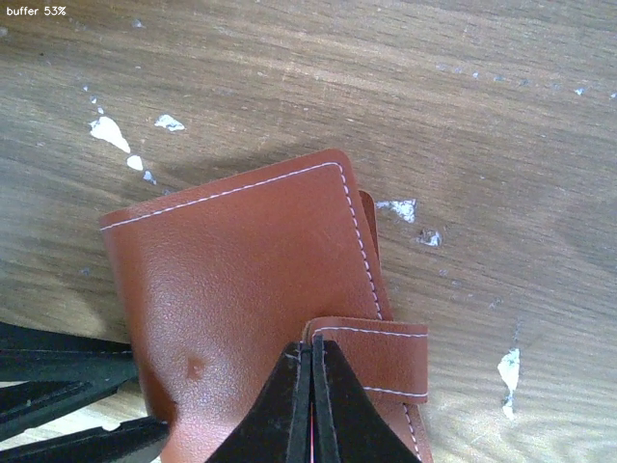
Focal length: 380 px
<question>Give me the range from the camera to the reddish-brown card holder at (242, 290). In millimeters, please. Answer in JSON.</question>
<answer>{"estimate_mm": 101}</answer>
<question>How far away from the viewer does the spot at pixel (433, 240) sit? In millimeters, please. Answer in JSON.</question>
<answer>{"estimate_mm": 112}</answer>
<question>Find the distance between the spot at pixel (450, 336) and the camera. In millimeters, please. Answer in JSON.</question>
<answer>{"estimate_mm": 115}</answer>
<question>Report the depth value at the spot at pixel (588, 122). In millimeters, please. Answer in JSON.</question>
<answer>{"estimate_mm": 105}</answer>
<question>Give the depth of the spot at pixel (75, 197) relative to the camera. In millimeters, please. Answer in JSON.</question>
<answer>{"estimate_mm": 117}</answer>
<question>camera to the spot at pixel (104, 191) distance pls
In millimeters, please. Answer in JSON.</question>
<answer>{"estimate_mm": 116}</answer>
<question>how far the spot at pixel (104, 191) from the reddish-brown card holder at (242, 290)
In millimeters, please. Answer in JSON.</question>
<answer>{"estimate_mm": 56}</answer>
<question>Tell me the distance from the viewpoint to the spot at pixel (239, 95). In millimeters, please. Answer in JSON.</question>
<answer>{"estimate_mm": 110}</answer>
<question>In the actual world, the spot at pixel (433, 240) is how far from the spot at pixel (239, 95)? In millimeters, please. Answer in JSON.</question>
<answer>{"estimate_mm": 71}</answer>
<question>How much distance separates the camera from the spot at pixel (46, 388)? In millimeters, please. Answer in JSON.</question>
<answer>{"estimate_mm": 106}</answer>
